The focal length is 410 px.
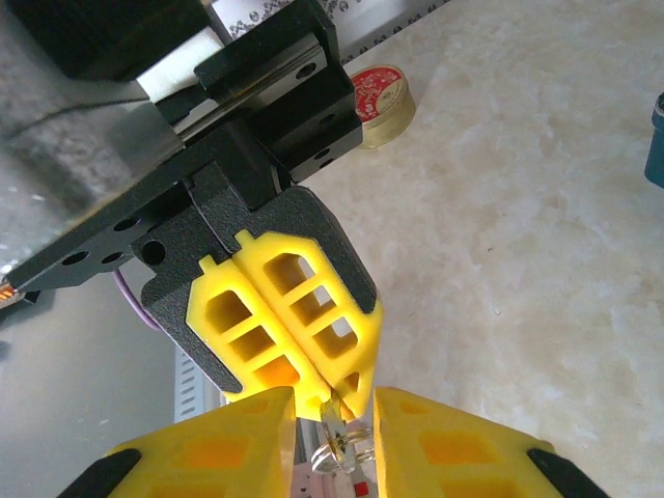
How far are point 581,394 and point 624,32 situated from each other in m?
0.361

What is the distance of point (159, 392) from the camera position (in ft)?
1.472

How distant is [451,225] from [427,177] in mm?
68

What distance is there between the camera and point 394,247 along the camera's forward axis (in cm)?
40.0

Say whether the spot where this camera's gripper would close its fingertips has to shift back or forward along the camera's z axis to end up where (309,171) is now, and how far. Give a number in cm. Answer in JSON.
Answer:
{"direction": "forward", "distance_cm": 5.6}

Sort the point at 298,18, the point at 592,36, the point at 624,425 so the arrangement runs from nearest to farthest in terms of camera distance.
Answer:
1. the point at 298,18
2. the point at 624,425
3. the point at 592,36

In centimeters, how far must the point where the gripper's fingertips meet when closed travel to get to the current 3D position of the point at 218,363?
3.6

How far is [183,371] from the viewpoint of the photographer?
0.447 meters

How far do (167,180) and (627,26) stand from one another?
499 millimetres

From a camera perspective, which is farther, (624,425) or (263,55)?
(624,425)

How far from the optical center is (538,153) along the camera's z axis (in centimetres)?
37.9

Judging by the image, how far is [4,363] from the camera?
613 millimetres

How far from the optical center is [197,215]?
10.3 centimetres

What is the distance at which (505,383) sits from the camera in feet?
0.978

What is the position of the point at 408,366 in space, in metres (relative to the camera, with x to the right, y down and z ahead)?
(0.063, 0.094, 0.337)

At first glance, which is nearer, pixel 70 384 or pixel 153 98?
pixel 153 98

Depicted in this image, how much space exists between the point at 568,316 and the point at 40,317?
0.712 m

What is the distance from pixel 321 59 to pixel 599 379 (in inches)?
11.14

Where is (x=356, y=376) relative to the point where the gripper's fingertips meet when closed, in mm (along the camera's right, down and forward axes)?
(6, 0, 25)

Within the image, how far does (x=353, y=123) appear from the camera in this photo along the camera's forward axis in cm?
13.8

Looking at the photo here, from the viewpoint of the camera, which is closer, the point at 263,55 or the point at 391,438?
the point at 391,438

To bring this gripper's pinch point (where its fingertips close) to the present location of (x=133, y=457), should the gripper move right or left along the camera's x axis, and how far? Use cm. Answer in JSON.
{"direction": "left", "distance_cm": 3.1}

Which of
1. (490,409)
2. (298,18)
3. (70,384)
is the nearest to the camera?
(298,18)

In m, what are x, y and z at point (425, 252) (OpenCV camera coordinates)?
(0.087, -0.001, 0.382)

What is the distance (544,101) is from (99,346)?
0.601 meters

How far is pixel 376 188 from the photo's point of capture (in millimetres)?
450

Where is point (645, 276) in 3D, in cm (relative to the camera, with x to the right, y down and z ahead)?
(22.6, 1.7, 29.1)
